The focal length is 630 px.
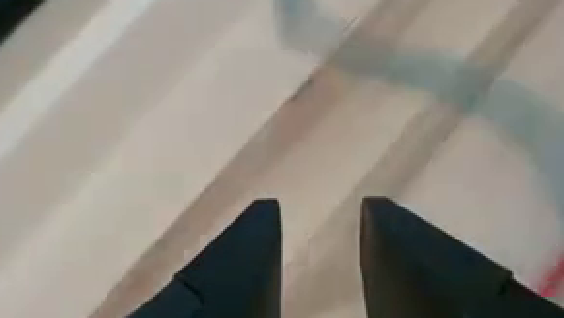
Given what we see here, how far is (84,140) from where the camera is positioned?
10.46 inches

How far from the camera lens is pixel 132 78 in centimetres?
27.1

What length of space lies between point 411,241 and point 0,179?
23.0cm

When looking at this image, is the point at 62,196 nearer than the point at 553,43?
No

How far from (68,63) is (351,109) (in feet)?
0.44

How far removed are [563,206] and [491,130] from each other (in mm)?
34

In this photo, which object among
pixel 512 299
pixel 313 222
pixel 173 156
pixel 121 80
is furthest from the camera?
pixel 121 80

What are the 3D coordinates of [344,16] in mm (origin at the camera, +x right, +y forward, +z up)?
(25, 256, 58)

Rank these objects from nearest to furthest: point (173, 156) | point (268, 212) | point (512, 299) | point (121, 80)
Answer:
point (512, 299) → point (268, 212) → point (173, 156) → point (121, 80)

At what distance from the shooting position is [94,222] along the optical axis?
0.25 metres

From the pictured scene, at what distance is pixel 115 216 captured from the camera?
9.75 inches

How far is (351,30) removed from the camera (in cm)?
25.3

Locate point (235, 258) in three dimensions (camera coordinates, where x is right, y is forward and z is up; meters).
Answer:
(-0.006, 0.080, -0.013)

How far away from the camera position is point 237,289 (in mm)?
71

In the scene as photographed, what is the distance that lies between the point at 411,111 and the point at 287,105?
0.156ft

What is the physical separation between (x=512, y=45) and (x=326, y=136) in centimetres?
7.6

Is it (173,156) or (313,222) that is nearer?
(313,222)

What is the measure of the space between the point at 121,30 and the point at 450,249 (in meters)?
0.23

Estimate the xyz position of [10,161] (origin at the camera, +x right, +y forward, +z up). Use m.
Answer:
(-0.120, 0.271, -0.001)

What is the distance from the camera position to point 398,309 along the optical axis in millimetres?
85

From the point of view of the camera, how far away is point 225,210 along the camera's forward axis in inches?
9.32

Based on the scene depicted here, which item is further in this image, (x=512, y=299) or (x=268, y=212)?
(x=268, y=212)

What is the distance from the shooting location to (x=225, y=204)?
23.7 centimetres
